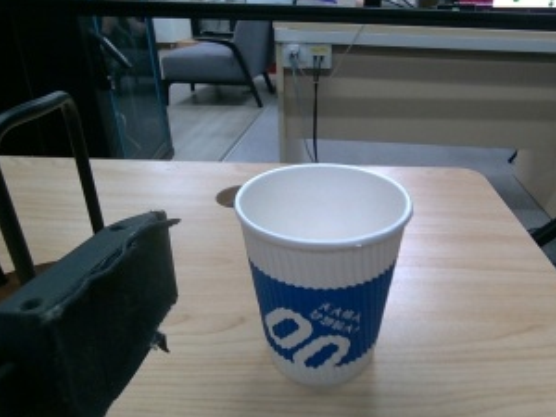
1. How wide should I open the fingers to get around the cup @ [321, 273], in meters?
0.06 meters wide.
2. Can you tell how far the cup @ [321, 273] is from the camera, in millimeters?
The cup @ [321, 273] sits about 157 millimeters away.
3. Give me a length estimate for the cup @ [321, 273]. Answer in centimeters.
About 11 centimeters.
